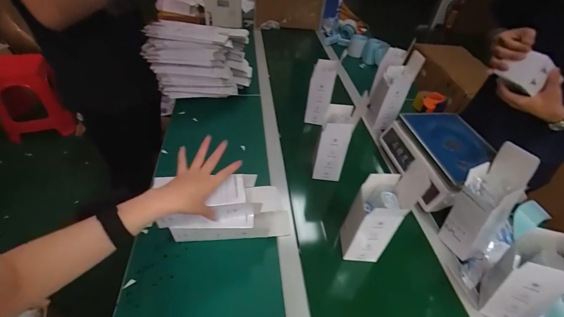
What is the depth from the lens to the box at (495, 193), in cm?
57.5
